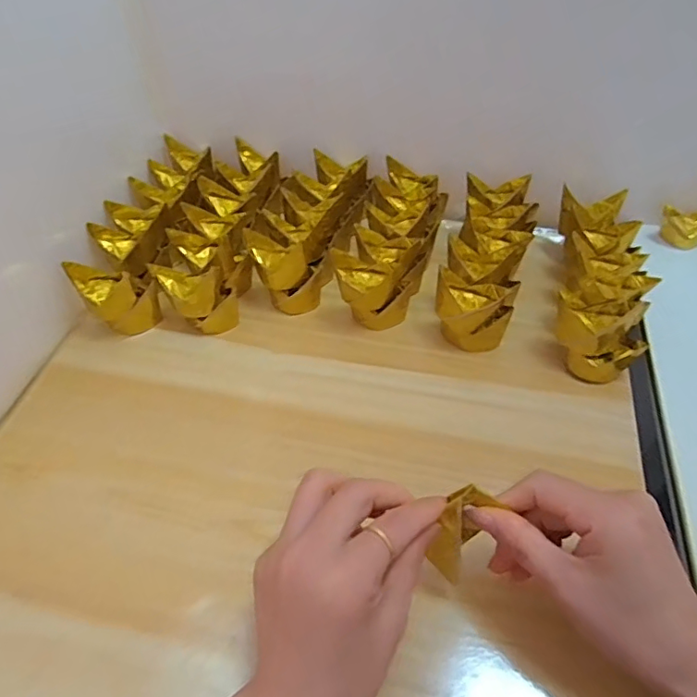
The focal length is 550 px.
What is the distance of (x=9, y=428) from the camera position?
1.344 feet

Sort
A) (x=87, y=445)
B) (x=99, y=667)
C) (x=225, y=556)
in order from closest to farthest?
(x=99, y=667)
(x=225, y=556)
(x=87, y=445)

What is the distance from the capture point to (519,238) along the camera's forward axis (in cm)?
45.6

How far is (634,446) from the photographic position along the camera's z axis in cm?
38.9

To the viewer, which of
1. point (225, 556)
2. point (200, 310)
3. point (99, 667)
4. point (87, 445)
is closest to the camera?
point (99, 667)

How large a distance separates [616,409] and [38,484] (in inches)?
16.16

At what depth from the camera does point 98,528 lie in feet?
1.185

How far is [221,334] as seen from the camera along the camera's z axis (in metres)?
0.460

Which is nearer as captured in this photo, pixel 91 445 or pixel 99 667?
pixel 99 667

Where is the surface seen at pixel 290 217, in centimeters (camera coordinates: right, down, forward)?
(-5.3, -12.0, 49.5)

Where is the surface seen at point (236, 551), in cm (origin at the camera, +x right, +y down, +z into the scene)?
(-7.0, 12.5, 35.4)

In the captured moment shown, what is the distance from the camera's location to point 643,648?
9.96 inches

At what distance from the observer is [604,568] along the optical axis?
256 millimetres

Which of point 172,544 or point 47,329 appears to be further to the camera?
point 47,329

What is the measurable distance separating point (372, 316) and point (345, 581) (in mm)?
248

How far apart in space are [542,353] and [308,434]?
0.197 meters

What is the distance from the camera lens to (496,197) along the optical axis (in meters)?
0.512

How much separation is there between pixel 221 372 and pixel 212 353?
0.022m

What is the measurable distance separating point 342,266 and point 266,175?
0.146m

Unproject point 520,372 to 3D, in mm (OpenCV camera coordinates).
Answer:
(135, 18, 433)

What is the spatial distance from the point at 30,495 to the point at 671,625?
0.376 metres

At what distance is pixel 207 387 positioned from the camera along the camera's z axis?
1.401ft

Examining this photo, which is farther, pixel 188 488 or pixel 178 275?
pixel 178 275
